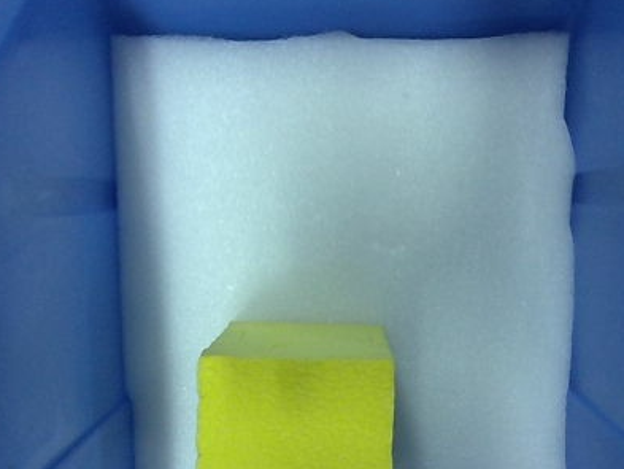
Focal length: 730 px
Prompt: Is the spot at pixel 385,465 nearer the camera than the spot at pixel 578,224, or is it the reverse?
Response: the spot at pixel 385,465

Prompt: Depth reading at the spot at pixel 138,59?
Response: 27.6 centimeters

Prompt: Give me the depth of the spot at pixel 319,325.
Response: 27.1 centimeters

